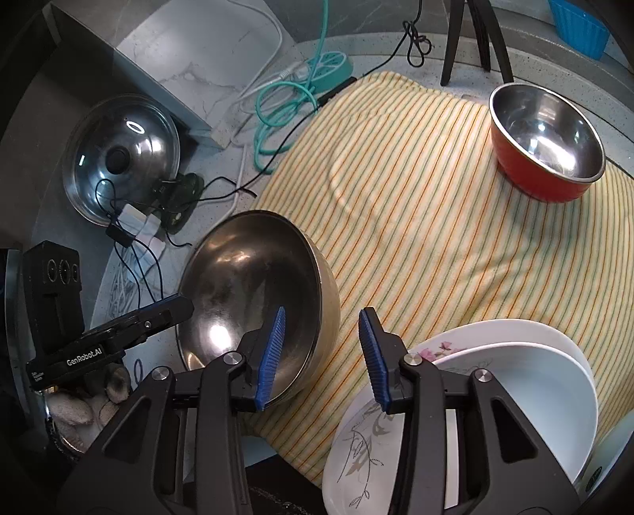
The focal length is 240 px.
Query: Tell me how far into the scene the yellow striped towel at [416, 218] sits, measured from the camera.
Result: 18.5 cm.
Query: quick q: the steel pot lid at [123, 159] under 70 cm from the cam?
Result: Yes.
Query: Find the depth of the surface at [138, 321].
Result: 12.8 cm.
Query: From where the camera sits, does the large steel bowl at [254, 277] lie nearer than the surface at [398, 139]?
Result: Yes.
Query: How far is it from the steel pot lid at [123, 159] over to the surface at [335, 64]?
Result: 45.7 cm.
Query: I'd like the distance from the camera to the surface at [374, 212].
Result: 20.4 cm.
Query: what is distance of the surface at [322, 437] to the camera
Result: 16.0 cm.
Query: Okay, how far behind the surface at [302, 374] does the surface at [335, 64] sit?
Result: 21.7 cm.
